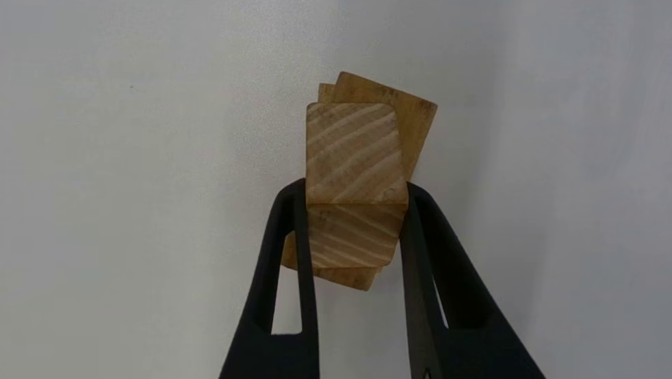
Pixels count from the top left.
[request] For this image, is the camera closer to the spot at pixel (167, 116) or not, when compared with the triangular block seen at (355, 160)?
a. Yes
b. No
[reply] b.
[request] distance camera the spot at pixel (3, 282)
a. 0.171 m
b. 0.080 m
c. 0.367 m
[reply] a.
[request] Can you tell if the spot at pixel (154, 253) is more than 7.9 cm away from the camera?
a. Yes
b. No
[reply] a.
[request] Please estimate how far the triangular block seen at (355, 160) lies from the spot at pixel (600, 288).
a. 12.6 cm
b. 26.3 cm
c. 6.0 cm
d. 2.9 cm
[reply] a.
